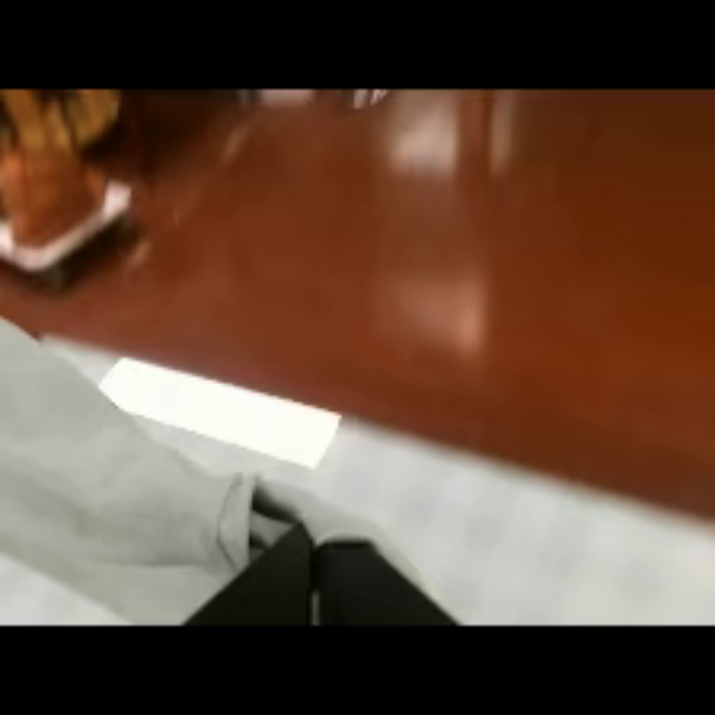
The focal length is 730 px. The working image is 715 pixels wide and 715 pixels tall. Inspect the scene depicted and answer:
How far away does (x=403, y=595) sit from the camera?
14.4 centimetres

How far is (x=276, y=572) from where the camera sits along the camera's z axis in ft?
0.511

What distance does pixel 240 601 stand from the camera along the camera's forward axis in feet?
0.458
